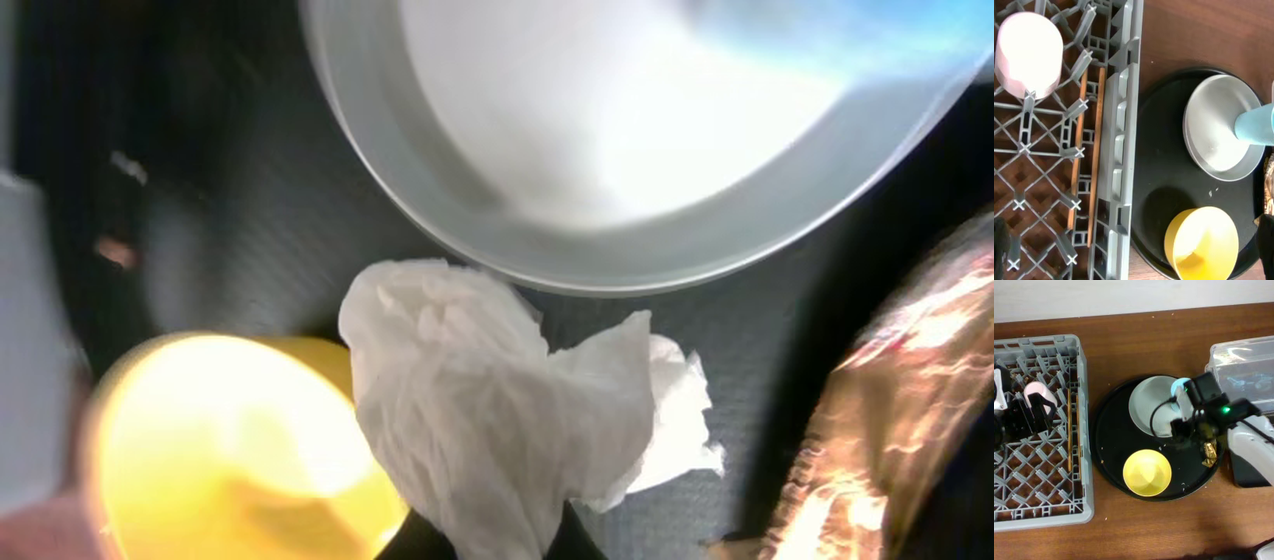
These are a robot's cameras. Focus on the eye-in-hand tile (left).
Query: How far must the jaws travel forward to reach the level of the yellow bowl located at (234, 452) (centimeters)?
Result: 8.9 centimeters
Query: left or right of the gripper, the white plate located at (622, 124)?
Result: right
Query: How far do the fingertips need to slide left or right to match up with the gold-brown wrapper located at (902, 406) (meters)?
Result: 0.117 meters right
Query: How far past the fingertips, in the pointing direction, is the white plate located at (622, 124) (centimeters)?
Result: 10.2 centimeters
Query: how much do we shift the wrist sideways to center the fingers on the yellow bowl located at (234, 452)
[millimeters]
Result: 109 millimeters left
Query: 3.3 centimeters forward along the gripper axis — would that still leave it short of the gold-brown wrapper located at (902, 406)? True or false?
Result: true
